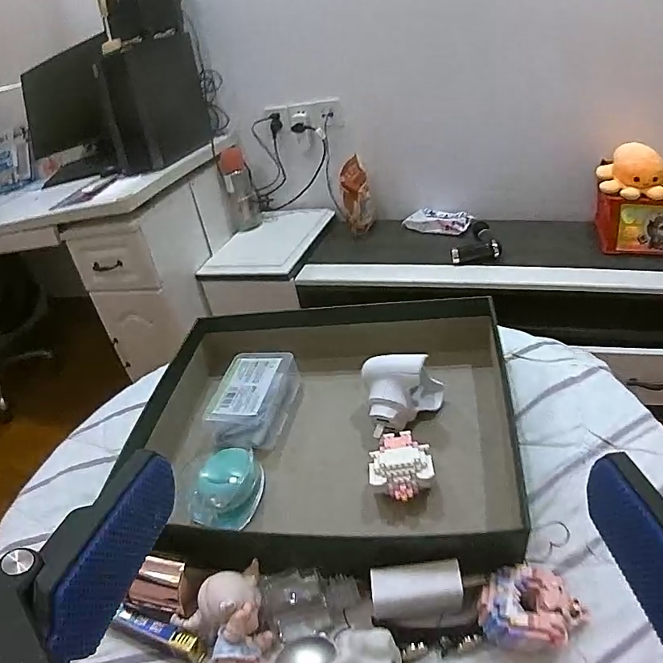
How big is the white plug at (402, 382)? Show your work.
Real span: about 5.4 cm
Opposite edges: (397, 354), (411, 424)
Span in pixels = sqrt((411 - 397)^2 + (424 - 354)^2) = 71 px
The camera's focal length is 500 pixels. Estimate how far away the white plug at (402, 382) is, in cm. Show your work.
Distance = focal length * real span / span in pixels = 500 * 5.4 / 71 = 38.0 cm
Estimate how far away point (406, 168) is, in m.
1.411
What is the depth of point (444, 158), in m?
1.365
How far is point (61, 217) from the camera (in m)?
1.120
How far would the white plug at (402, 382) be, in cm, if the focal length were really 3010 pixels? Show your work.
Distance = focal length * real span / span in pixels = 3010 * 5.4 / 71 = 228.9 cm
